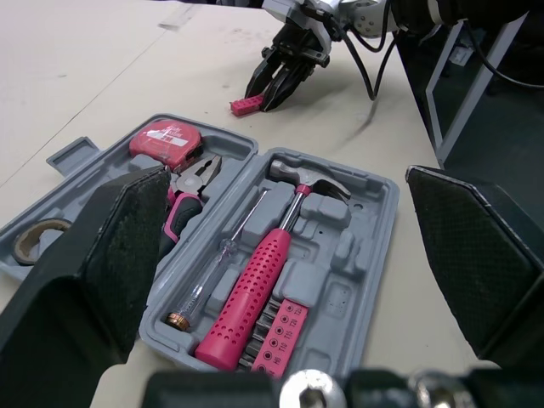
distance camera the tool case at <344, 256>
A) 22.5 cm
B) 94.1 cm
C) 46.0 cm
A)

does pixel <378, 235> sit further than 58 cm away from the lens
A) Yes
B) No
B)

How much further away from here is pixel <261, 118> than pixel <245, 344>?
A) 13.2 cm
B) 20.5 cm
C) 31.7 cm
B)

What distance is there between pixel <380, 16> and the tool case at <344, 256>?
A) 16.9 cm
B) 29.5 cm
B)

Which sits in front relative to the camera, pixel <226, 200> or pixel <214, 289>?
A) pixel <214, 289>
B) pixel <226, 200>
A)

